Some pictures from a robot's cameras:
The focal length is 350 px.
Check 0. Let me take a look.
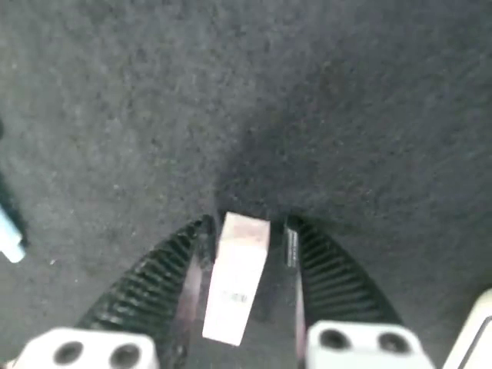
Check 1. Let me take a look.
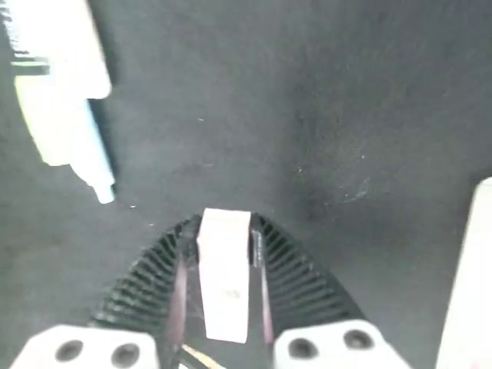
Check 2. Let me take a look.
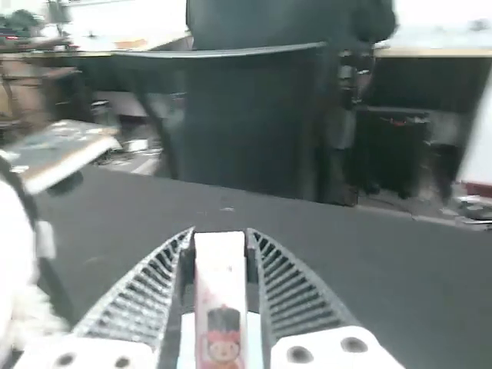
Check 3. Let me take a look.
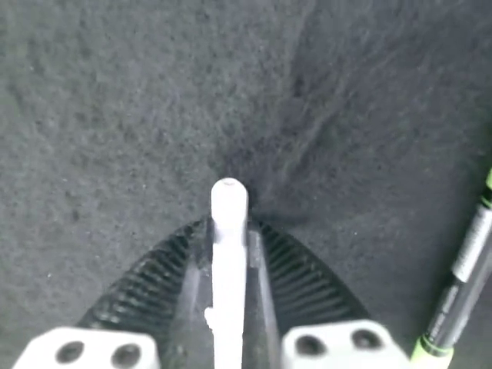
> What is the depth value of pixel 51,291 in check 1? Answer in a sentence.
It's 8.4 inches away.
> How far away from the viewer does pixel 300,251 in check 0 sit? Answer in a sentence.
It's roughly 4.1 inches from the lens.
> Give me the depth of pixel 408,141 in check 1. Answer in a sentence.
I'd say 6.3 inches.
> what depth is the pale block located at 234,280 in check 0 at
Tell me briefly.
4.9 inches, roughly.
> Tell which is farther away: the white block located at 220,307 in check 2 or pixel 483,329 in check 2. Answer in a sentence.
It would be pixel 483,329 in check 2.
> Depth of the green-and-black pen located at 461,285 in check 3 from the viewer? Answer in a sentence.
It's 4.8 inches away.
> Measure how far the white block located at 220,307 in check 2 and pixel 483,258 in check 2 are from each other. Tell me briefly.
Straight line: 14.3 inches.
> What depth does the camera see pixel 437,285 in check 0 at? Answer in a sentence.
I'd say 5.0 inches.
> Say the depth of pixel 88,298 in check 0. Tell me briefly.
Roughly 6.6 inches.
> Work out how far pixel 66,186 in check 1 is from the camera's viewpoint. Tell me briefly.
Somewhere near 7.1 inches.
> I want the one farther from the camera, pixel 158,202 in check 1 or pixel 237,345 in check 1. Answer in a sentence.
Pixel 237,345 in check 1 is deeper.
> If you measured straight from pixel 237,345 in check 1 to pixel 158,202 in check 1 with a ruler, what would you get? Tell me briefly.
4.5 inches or so.
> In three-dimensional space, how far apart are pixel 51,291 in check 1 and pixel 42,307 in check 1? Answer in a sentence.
I'd say 0.7 inches.
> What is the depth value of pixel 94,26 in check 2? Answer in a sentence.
It's 91.1 inches away.
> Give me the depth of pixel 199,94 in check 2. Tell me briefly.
About 28.6 inches.
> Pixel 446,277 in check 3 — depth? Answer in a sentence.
The depth is 5.1 inches.
